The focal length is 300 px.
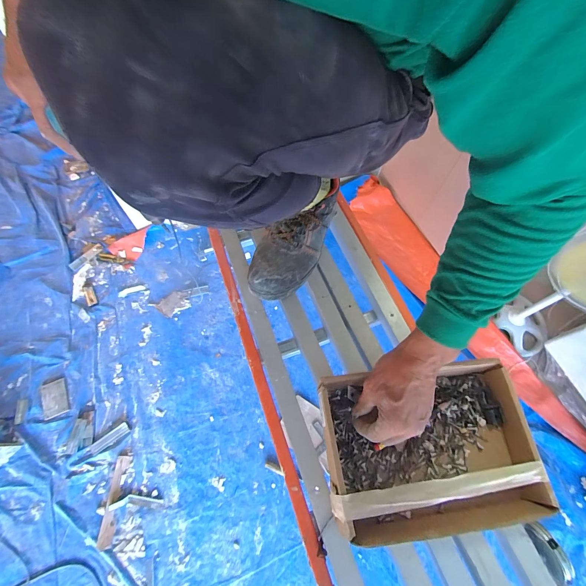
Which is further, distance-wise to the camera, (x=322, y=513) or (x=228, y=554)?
(x=228, y=554)

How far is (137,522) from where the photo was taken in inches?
50.65

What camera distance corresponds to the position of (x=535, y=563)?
0.39 metres

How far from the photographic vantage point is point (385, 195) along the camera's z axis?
2.14 meters

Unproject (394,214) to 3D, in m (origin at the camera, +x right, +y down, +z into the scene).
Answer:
(0.723, -0.561, 2.123)

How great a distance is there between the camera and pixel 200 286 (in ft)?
6.05

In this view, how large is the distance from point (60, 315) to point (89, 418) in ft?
2.09

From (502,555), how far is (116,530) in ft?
4.89

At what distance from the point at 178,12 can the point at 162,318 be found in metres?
1.73

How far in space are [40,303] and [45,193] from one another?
864mm

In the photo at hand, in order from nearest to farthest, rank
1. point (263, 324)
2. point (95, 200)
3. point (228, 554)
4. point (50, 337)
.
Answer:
1. point (263, 324)
2. point (228, 554)
3. point (50, 337)
4. point (95, 200)

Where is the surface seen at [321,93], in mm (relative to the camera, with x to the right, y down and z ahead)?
(21, -149, 223)

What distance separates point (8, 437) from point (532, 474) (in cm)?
203.8

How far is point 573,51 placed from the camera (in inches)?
5.32

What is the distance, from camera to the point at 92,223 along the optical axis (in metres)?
1.99

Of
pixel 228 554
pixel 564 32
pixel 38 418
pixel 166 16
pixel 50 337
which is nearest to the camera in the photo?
pixel 564 32

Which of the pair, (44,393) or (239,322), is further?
(44,393)

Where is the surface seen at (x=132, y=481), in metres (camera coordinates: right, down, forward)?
(-0.728, 0.858, 1.356)

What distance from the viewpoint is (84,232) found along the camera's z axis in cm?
194.7

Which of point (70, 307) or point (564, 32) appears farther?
point (70, 307)

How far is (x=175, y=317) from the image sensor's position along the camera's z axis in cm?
172.7

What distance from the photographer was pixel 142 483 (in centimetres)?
135.1

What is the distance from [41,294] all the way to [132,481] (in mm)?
1209
